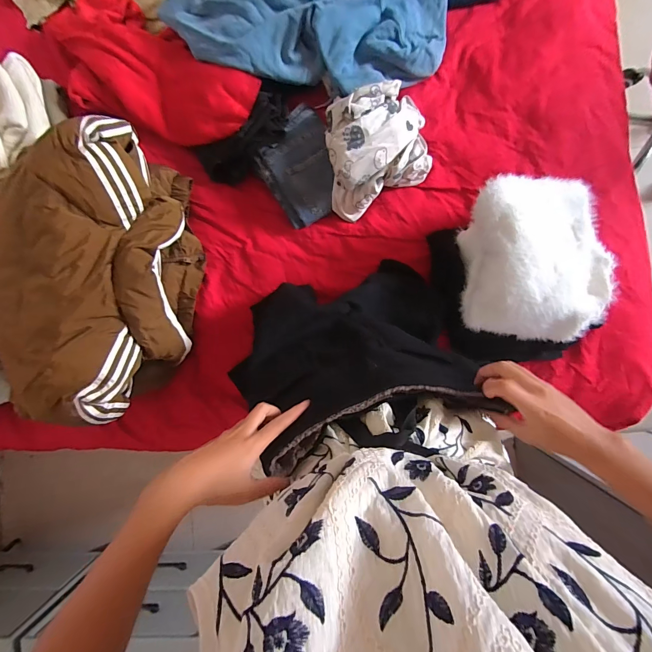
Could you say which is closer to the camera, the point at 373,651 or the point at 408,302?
the point at 373,651

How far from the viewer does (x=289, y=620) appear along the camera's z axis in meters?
0.156

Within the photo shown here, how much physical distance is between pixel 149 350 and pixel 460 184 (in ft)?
2.340

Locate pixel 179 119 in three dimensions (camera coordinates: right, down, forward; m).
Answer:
(-0.301, -0.425, 0.702)

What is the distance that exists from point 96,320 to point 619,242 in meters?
1.000

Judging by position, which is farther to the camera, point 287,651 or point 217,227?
point 217,227

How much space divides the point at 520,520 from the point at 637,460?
0.206 m

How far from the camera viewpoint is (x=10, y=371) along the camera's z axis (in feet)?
1.875

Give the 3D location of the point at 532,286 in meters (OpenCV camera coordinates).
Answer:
(0.331, -0.064, 0.550)

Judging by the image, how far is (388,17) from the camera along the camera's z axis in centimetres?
69.6

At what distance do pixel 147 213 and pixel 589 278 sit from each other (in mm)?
790

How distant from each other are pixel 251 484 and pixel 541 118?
888mm

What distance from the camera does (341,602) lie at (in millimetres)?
171

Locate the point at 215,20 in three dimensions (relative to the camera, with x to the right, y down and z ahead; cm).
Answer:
(-22.0, -60.8, 68.2)

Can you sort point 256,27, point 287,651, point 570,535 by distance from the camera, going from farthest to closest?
point 256,27 → point 570,535 → point 287,651

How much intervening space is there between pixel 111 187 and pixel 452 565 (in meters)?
0.665

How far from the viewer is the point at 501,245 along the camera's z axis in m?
0.568

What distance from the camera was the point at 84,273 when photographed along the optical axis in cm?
55.5

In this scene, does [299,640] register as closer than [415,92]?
Yes

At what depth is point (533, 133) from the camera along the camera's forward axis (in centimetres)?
72.7

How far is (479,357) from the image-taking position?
27.14 inches

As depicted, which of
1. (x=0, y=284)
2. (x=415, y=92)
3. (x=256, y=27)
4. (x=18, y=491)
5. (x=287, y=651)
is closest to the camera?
(x=287, y=651)

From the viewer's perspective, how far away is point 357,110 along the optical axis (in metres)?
0.633
